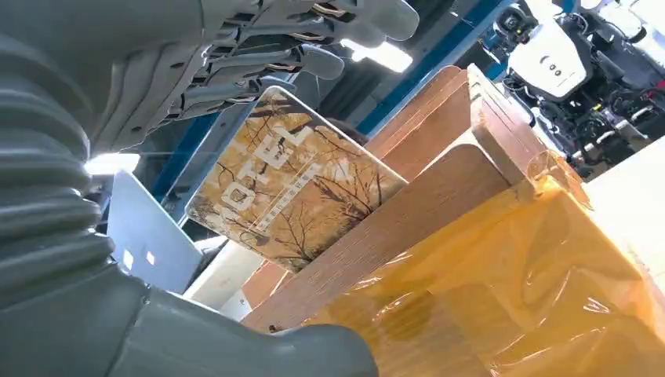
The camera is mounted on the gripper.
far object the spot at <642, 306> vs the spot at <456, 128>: the spot at <456, 128>
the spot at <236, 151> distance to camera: 87 mm
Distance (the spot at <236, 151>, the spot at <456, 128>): 113 mm
